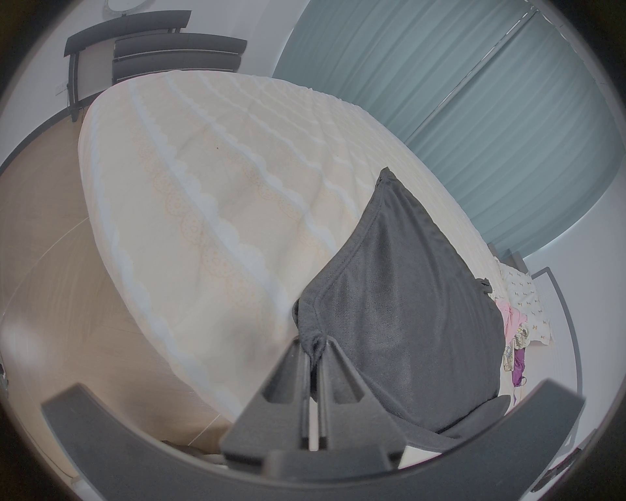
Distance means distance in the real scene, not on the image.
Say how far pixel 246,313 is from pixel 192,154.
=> 6.4 in.
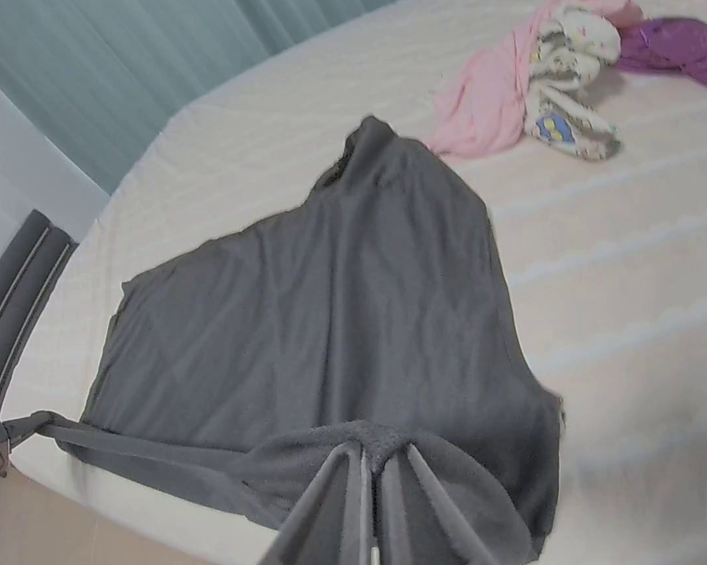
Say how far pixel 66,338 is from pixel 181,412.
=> 20.0 in.
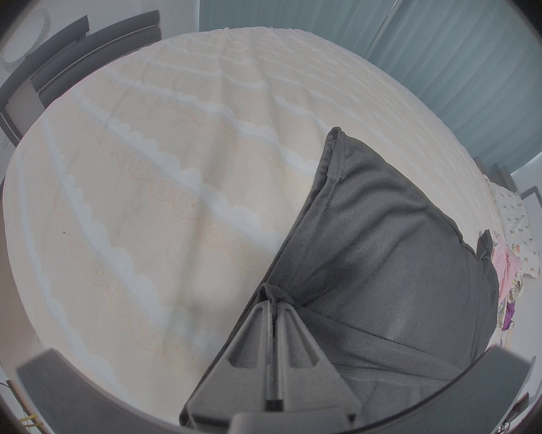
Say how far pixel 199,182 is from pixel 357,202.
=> 5.1 in.
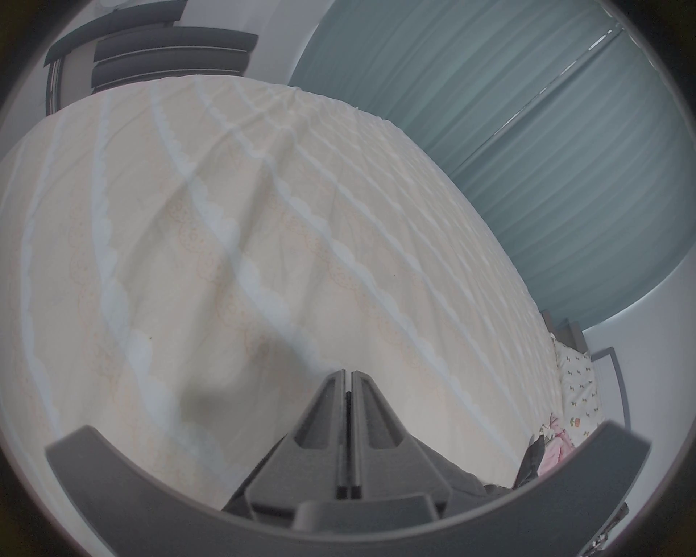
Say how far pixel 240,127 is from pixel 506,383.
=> 20.5 in.
